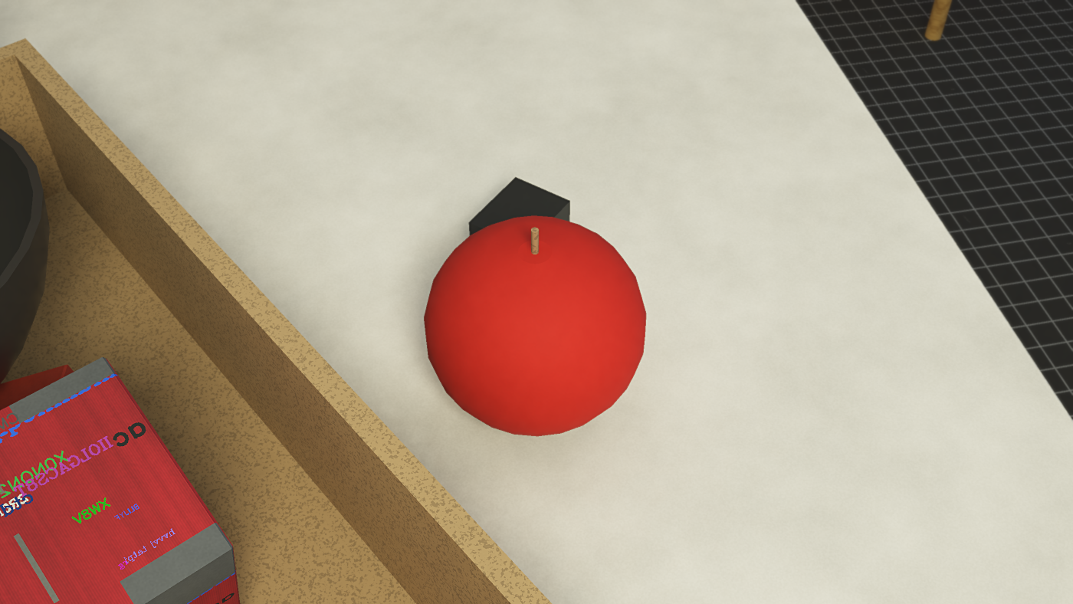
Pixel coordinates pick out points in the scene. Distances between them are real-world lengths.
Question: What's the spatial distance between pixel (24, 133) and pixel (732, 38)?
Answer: My estimate is 13.6 inches.

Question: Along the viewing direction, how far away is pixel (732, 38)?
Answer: Approximately 24.0 inches.

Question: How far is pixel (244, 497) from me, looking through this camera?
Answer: 16.2 inches, roughly.

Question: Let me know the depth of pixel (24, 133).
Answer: Estimated at 19.5 inches.

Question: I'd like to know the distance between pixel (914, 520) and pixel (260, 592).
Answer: It's about 8.9 inches.

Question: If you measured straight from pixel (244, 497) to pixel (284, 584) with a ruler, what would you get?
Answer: Somewhere around 1.6 inches.

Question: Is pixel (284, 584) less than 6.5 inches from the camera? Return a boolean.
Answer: False

